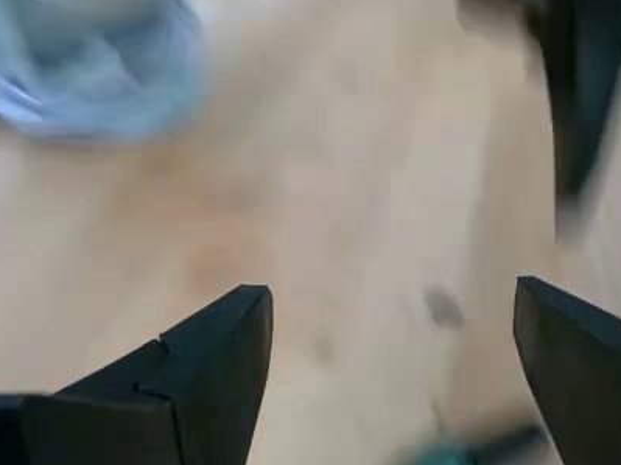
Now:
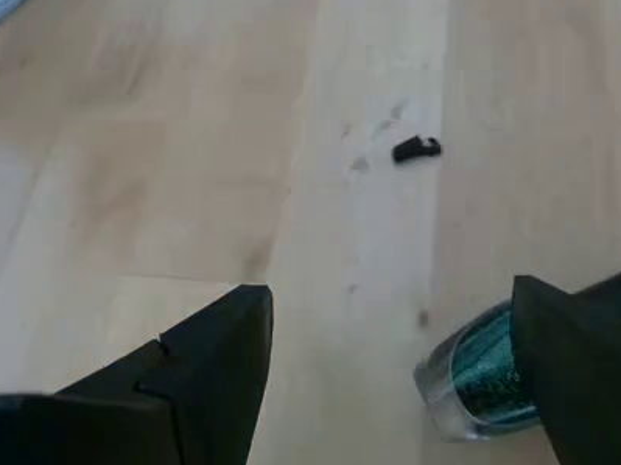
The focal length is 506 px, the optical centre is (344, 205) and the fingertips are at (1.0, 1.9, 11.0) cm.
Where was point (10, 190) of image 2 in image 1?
[136, 257]
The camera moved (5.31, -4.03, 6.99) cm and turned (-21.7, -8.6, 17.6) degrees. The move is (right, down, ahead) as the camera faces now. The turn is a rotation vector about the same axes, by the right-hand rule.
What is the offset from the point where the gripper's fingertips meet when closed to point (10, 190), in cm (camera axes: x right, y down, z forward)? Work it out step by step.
Same point in image 1: (136, 257)
Lens distortion: small
Without the rotation = (136, 257) rotated by (21.7, 8.6, -17.6) degrees = (213, 115)
Parallax in x = 213 - 10 = 203 px
Pixels from centre = 213 - 344 = -131 px
Depth = (focal length · move right - pixels from centre · move ahead) / parallax = (506 · 5.31 - (-131) · 6.99) / 203 = (2686.86 - (-915.69)) / 203 = 3602.55 / 203 = 17.7 cm
Right of the camera ≈ -11.8 cm
Down from the camera ≈ -0.5 cm
From the fingertips = (right, down, depth) - fingertips = (-11.8, -0.5, 17.7) - (1.0, 1.9, 11.0) = (-12.8, -2.4, 6.7) cm
Between the fingers? no
